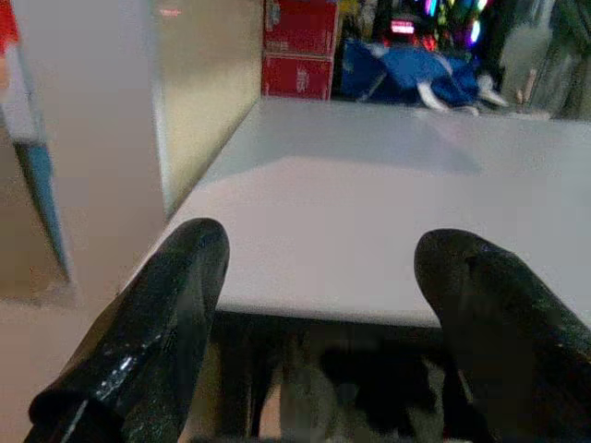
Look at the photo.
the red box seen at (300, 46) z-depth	797 millimeters
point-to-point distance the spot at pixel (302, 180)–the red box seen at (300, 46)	532 millimeters
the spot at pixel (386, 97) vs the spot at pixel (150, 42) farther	the spot at pixel (386, 97)
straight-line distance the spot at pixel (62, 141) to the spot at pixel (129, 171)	56 millimeters
